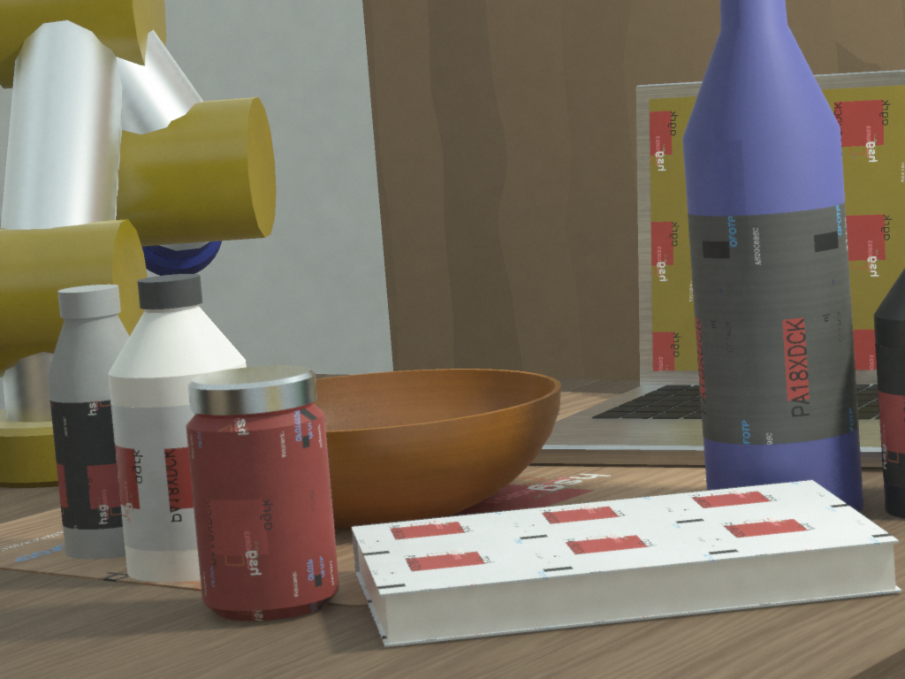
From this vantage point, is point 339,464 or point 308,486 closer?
point 308,486

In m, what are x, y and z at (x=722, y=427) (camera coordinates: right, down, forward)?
(0.130, 0.042, 1.346)

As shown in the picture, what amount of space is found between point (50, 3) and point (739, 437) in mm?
581

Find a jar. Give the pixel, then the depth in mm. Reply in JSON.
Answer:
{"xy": [262, 492], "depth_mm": 1209}

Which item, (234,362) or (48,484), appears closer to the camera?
(234,362)

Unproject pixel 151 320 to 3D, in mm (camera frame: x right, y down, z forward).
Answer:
(-142, -9, 1321)

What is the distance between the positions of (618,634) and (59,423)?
0.361 metres

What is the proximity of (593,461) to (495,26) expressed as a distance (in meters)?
0.575

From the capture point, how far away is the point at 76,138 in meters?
1.664

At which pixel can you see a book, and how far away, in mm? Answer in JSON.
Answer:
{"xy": [618, 561], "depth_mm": 1179}

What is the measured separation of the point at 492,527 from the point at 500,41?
0.805 metres

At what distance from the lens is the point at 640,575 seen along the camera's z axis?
45.94 inches

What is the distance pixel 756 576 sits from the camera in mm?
1173

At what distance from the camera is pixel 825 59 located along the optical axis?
6.153 ft

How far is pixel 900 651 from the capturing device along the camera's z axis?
1096mm

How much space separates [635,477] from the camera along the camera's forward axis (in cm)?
148.7

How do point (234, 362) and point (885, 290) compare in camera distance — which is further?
point (885, 290)

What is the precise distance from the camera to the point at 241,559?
1.214 meters

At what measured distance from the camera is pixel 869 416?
1.541 metres
